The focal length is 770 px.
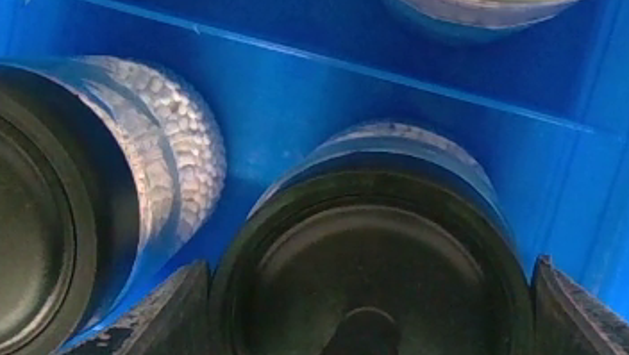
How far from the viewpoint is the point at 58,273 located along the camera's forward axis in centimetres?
14.7

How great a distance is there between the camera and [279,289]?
140 mm

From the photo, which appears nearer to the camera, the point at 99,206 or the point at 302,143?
the point at 99,206

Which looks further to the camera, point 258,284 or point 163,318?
point 258,284

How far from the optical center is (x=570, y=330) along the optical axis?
11.1 centimetres

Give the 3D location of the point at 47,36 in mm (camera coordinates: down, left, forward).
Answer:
(-44, 84, 252)

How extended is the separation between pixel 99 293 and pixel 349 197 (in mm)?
53

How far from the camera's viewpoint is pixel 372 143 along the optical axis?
0.172 metres

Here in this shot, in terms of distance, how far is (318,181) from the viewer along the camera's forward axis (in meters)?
0.141

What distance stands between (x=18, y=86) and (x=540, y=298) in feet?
0.340

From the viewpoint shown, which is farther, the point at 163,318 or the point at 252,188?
the point at 252,188

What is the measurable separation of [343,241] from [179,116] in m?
0.095

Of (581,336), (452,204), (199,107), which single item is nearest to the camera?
(581,336)

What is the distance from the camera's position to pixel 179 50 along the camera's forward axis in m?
0.249

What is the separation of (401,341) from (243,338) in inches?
1.14

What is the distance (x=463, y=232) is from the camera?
5.32 inches

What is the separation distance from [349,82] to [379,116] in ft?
0.047

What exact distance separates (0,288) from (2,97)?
1.39 inches

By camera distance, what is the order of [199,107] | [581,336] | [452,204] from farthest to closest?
[199,107]
[452,204]
[581,336]

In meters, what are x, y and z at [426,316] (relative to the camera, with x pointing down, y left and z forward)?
(0.025, -0.020, 0.136)

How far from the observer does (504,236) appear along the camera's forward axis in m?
0.140

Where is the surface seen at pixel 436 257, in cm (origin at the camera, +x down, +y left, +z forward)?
(1.4, -2.2, 13.5)

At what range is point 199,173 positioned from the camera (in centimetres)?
22.0
